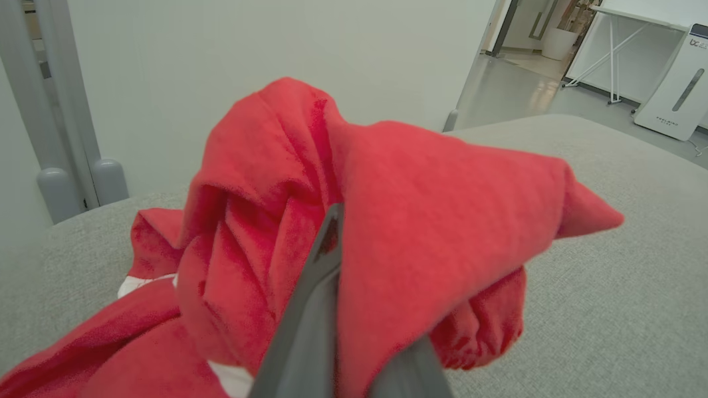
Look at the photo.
Does pixel x=497, y=374 appear deeper in the image than pixel x=687, y=349? Write 1 for yes and 0 for no.
=> 0
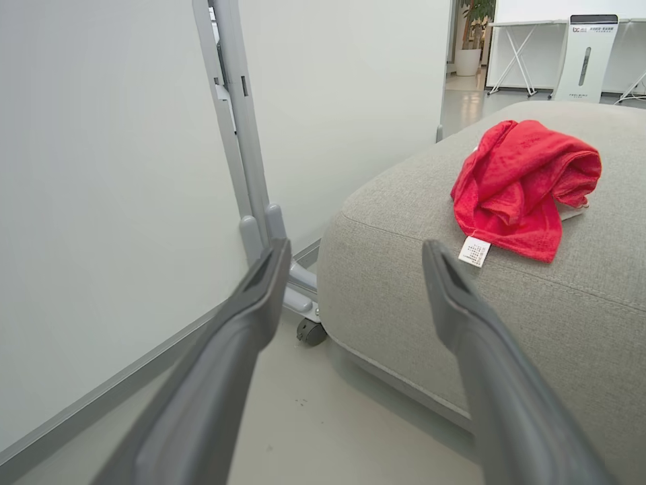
Does pixel x=353, y=161 appear deeper in the image than pixel x=302, y=271? Write 1 for yes and 0 for no.
=> 1
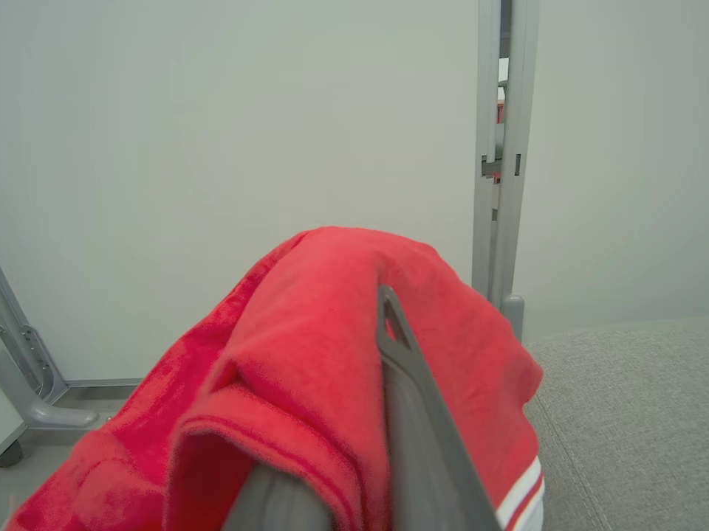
Does pixel x=22, y=185 appear deeper in the image than pixel x=476, y=21? Write 1 for yes and 0 for no.
=> 1
